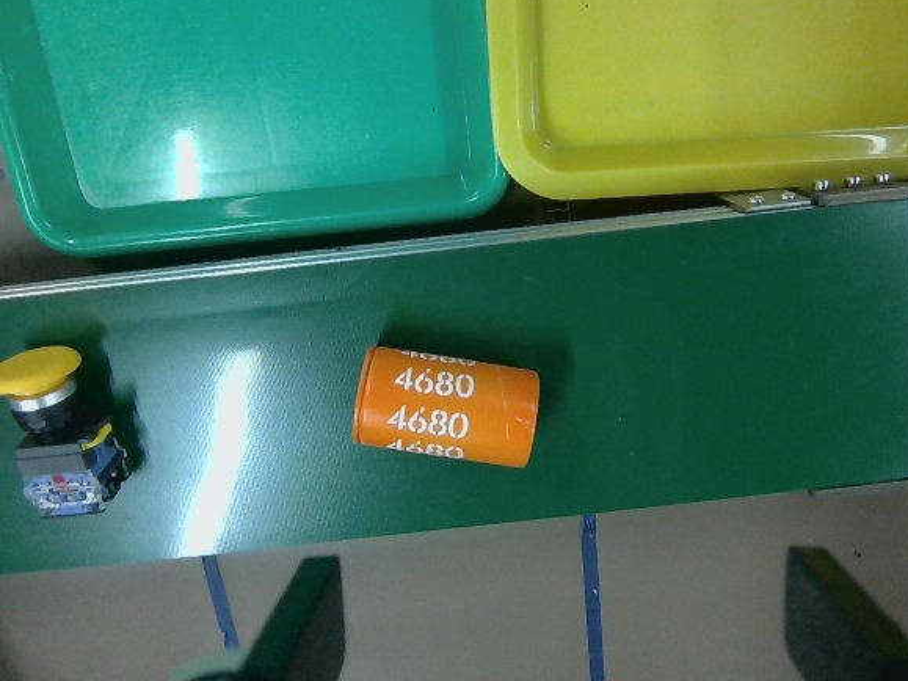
How far should you strafe to line up with the yellow button at pixel (36, 371)? A rough figure will do.

23 cm to the left to line up with the yellow button at pixel (36, 371).

How far should you strafe to line up with the orange cylinder at pixel (433, 405)? A rough figure will do.

4 cm to the left to line up with the orange cylinder at pixel (433, 405).

